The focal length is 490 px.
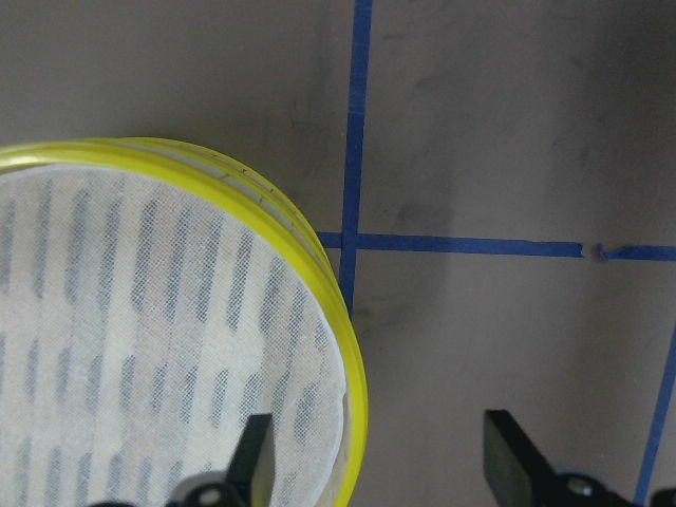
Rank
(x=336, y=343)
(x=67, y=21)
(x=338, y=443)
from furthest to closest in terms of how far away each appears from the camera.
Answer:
(x=67, y=21) > (x=338, y=443) > (x=336, y=343)

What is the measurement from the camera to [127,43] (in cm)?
26.9

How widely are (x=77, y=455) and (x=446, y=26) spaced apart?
0.974ft

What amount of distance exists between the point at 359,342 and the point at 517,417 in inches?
5.08

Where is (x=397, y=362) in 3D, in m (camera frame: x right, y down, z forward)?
(0.036, 0.076, 0.328)

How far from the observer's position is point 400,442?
1.123 ft

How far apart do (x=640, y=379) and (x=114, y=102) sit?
0.392 meters

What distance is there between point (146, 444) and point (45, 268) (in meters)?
0.094

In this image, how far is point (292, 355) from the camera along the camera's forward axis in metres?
0.227

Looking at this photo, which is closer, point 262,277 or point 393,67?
point 262,277

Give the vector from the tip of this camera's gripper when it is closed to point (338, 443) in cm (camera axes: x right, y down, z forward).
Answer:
(-1.3, 2.7, 6.0)

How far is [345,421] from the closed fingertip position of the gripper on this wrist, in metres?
0.054

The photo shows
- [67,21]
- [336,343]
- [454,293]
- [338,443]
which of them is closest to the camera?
[336,343]

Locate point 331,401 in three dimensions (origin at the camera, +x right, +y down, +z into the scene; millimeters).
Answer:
(-6, 71, 230)

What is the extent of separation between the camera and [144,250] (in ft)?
0.689

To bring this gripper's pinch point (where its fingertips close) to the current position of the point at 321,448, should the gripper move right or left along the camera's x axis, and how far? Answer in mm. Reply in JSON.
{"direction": "left", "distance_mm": 22}

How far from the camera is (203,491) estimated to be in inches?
4.18

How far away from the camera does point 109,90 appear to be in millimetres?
274

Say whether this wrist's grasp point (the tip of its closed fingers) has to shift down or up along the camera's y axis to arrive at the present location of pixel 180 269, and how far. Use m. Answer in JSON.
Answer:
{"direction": "up", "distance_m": 0.051}

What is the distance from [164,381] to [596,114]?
0.290 meters

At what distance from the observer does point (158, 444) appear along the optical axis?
23.2cm

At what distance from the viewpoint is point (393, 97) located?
0.947 feet

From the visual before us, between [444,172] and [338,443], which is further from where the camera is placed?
[444,172]

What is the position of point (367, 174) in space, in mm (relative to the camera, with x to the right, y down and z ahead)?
(14, -46, 298)

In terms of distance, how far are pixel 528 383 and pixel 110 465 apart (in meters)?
0.264

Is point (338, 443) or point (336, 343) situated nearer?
point (336, 343)

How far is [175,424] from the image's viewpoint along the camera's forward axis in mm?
230
